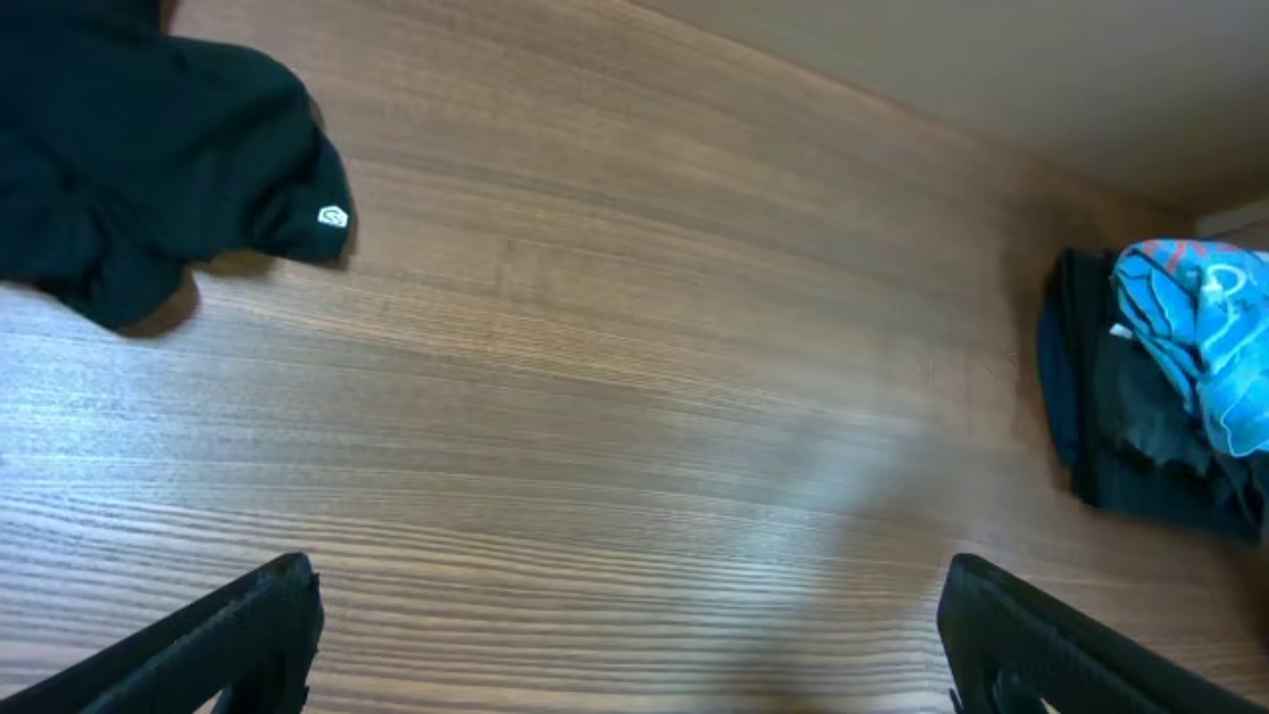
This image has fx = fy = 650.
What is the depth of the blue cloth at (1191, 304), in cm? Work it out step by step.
True size ≈ 16.9 cm
Endpoints: (1191, 240), (1191, 411)
Size in the image = 411 - 240 = 171 px
Depth = focal length * true size / size in the image = 650 * 16.9 / 171 = 64.2 cm
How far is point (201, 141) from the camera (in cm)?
39.9
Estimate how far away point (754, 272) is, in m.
0.58
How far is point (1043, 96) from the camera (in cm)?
68.8
